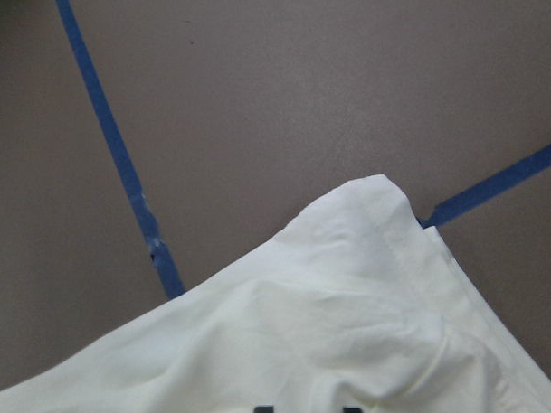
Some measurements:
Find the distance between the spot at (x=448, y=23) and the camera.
25.8cm
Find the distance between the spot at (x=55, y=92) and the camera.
28.9cm
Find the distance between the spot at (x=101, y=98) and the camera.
28.1cm
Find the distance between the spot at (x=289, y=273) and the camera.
19.5cm
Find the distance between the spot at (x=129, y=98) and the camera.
27.7cm
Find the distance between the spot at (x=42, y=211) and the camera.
25.0cm
